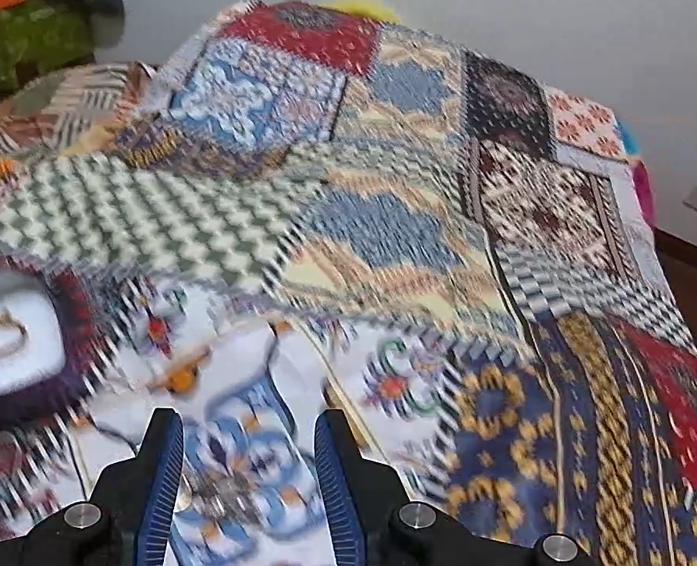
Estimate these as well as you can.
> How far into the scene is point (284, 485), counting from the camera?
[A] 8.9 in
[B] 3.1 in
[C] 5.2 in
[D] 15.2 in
[A] 8.9 in
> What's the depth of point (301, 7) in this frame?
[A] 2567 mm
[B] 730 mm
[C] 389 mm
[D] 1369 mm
[B] 730 mm
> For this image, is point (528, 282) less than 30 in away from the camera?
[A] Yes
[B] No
[A] Yes
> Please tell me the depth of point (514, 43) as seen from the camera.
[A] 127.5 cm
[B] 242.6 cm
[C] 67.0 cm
[A] 127.5 cm
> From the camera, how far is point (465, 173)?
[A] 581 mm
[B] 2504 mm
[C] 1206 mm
[A] 581 mm
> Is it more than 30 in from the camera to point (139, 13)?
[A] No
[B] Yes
[B] Yes
